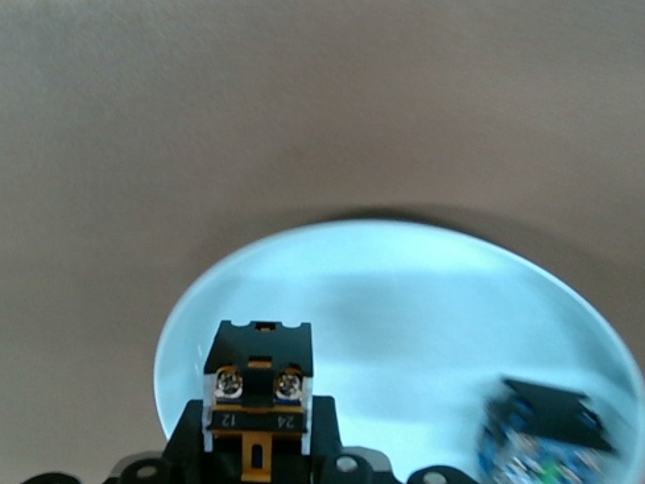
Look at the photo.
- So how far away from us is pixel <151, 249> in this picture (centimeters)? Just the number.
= 19.7
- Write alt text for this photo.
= A black electrical part with two screws is held in front of a light blue plate on a greyish-brown surface.
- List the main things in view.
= light blue plate, black electrical component with screws, dark blurry object, greyish-brown surface
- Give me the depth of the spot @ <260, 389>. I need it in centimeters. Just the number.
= 12.8
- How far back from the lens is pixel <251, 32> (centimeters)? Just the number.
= 15.6
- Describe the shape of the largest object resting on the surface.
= It is round, appearing as an oval from this angle.
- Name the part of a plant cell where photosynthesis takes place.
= the chloroplast
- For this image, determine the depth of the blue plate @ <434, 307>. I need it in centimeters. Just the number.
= 18.4
